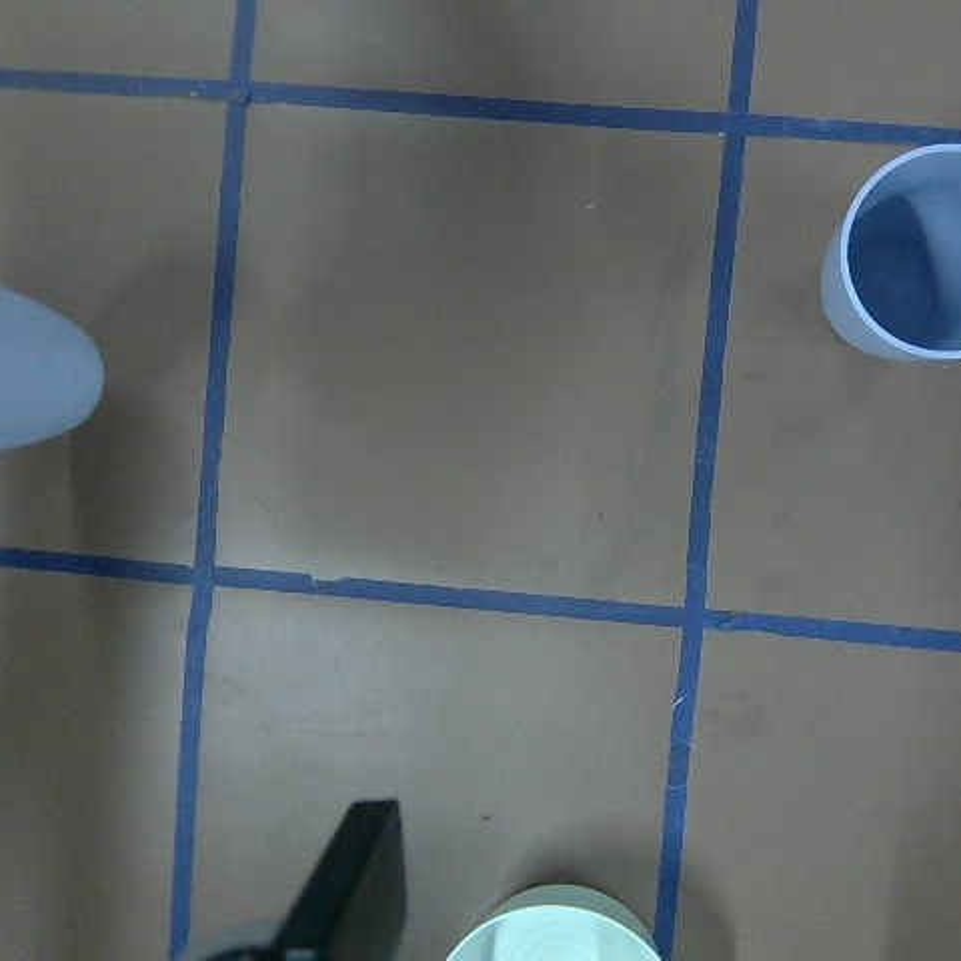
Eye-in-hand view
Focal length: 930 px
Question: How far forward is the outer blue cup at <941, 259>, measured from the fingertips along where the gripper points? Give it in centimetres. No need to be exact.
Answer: 28 cm

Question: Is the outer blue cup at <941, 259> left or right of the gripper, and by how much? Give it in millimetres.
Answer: 139 mm right

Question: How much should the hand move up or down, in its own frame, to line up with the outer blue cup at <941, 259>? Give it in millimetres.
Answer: 135 mm up

